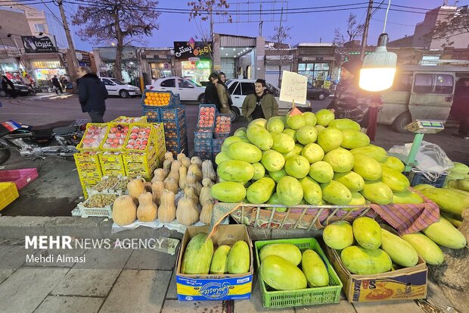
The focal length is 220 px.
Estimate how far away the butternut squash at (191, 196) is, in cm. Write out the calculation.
Endpoints: (183, 190), (199, 206)
Actual span ≈ 28.8 cm
Span in the image = √((199 − 183)² + (206 − 190)²) = 23 px
Depth = focal length × actual span ÷ span in the image = 220 × 28.8 ÷ 23 = 275.5 cm
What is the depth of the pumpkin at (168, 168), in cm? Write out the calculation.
Endpoints: (170, 160), (165, 177)
Actual span ≈ 30.1 cm
Span in the image = √((170 − 165)² + (177 − 160)²) = 18 px
Depth = focal length × actual span ÷ span in the image = 220 × 30.1 ÷ 18 = 367.9 cm
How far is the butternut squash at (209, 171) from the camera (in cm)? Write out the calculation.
Endpoints: (209, 159), (212, 181)
Actual span ≈ 32.6 cm
Span in the image = √((212 − 209)² + (181 − 159)²) = 22 px
Depth = focal length × actual span ÷ span in the image = 220 × 32.6 ÷ 22 = 326.0 cm
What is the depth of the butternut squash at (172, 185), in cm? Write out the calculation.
Endpoints: (173, 177), (173, 192)
Actual span ≈ 21.0 cm
Span in the image = 192 − 177 = 15 px
Depth = focal length × actual span ÷ span in the image = 220 × 21.0 ÷ 15 = 308.0 cm
